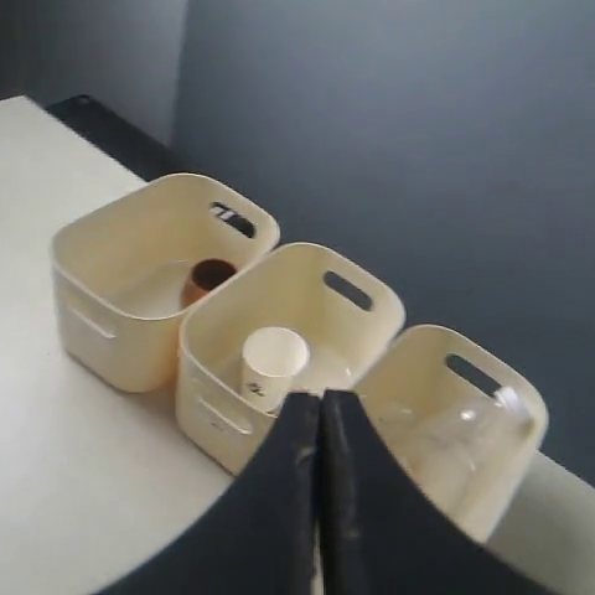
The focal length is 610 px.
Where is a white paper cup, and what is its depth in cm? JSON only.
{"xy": [275, 353], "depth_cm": 69.5}
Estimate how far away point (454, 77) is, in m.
0.977
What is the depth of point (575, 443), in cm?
117.5
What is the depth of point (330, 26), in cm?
105.1
